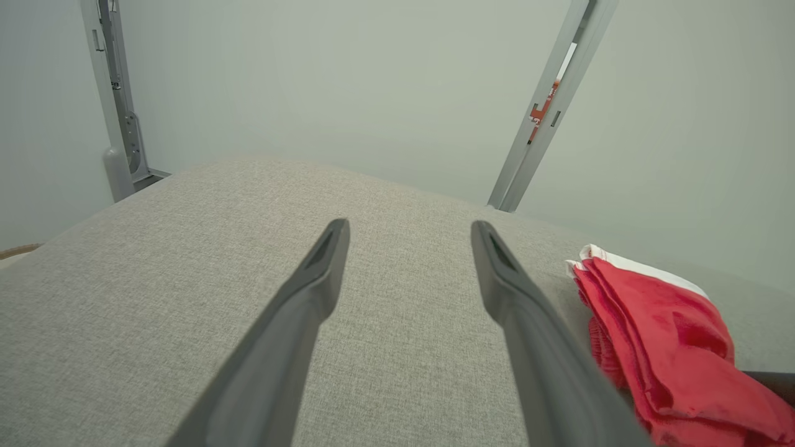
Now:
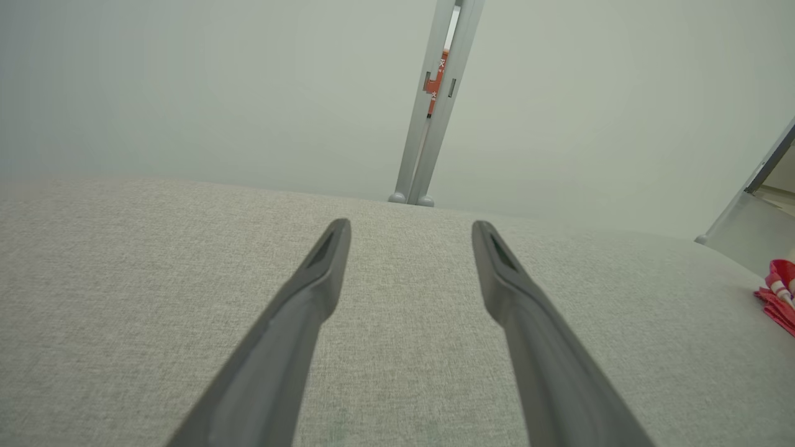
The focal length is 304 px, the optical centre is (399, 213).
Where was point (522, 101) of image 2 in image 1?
[622, 137]
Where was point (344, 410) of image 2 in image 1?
[481, 321]
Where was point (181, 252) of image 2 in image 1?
[367, 216]
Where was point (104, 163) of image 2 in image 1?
[265, 151]
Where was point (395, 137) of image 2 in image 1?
[496, 156]
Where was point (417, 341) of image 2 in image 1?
hidden
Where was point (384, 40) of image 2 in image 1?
[501, 75]
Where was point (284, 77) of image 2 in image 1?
[413, 99]
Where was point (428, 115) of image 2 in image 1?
[529, 142]
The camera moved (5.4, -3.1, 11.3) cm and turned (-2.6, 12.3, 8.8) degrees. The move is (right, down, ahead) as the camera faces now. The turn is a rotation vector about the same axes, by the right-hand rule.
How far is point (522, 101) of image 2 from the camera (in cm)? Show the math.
Same point in image 1: (622, 137)
Lens distortion: small
Without the rotation = (622, 137) rotated by (2.6, -12.3, -8.8) degrees = (523, 107)
Disparity in y = 107 - 101 = 6 px, too small to triangulate
Estimated depth: about 62.3 cm
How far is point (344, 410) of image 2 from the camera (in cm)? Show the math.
Same point in image 1: (481, 321)
Lens distortion: small
Without the rotation = (481, 321) rotated by (2.6, -12.3, -8.8) degrees = (427, 294)
Disparity in y = 294 - 410 = -116 px
Pixels from centre = 294 - 213 = 81 px
Depth = (focal length * move down - pixels from centre * move ahead) / disparity = (304 * (-3.1) - 81 * 11.3) / (-116) = (-942.4 - 915.3) / (-116) = -1857.7 / (-116) = 16.0 cm
